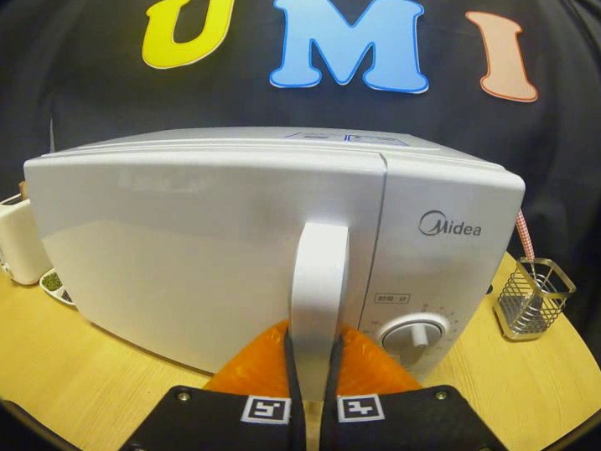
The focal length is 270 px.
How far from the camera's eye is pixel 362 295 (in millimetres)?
131

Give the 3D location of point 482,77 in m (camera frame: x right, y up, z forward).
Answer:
(0.392, 0.367, 0.413)

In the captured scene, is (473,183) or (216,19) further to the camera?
(216,19)

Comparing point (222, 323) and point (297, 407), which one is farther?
point (222, 323)

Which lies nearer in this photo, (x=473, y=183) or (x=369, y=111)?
(x=473, y=183)

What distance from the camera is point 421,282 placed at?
0.404ft

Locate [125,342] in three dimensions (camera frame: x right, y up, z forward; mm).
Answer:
(-202, -155, 240)

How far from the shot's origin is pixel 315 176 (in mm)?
107

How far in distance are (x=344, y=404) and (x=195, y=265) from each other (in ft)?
0.353

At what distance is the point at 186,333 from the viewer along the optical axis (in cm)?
17.7

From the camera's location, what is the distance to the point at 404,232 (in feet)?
0.369

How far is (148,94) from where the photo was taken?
56.2 cm

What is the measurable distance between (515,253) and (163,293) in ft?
2.275

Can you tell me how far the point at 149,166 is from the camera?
0.117 meters

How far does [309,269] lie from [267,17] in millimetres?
670

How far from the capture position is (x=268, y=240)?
12.4cm

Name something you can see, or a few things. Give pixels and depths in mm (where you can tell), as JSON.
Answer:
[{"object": "wire holder", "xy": [531, 298]}, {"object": "round white knob", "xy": [413, 334]}, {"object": "white toaster", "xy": [14, 240]}, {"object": "wooden table", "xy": [46, 373]}, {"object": "white vertical door handle", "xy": [320, 273], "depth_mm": 103}, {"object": "white microwave", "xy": [206, 257], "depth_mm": 136}]

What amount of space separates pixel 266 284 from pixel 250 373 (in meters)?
0.055
